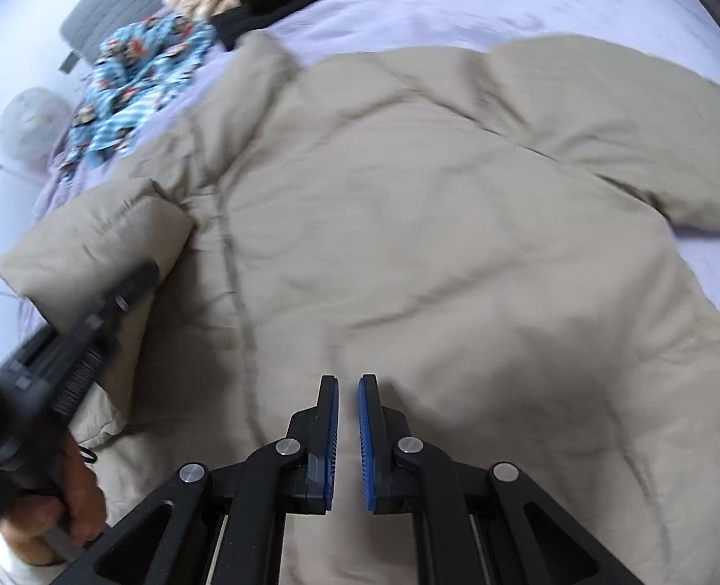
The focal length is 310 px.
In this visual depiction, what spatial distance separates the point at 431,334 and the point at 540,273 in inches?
2.17

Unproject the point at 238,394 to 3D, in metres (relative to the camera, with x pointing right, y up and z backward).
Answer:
(-0.058, -0.049, -0.136)

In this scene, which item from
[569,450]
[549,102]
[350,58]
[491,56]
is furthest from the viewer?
[350,58]

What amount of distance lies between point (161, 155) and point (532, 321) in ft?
0.874

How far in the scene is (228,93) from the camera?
16.4 cm

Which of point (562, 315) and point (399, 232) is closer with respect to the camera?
point (562, 315)

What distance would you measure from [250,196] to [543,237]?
0.498ft

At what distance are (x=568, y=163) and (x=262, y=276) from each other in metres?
0.161

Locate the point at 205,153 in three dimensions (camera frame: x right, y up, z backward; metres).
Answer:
(-0.101, 0.094, -0.174)

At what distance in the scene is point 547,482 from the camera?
3.40 inches

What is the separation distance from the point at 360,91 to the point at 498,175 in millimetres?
103

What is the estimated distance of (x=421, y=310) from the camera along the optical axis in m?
0.117

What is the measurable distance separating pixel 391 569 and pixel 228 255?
0.599 feet

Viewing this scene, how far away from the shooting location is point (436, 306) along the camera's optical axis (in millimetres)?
115

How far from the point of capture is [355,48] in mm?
224

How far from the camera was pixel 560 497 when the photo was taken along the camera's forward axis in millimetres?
87

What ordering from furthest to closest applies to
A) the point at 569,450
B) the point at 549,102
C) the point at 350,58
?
the point at 350,58 → the point at 549,102 → the point at 569,450

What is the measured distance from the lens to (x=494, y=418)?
3.83 inches

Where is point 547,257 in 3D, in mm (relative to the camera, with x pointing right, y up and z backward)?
(79, 15, -115)

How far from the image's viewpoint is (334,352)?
0.412 ft

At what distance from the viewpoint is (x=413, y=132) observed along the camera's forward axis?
0.492 ft

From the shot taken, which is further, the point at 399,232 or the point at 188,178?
the point at 188,178

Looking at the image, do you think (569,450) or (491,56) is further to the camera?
(491,56)
